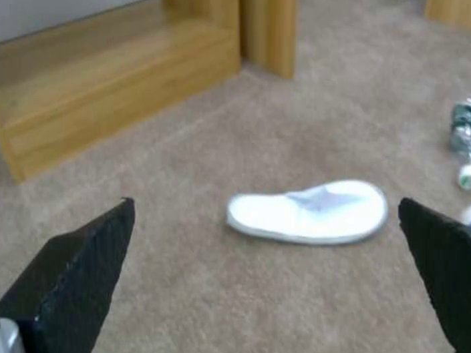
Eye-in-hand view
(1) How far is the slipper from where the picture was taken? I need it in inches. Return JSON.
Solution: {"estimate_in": 20.6}
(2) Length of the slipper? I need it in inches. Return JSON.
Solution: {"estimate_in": 10.0}
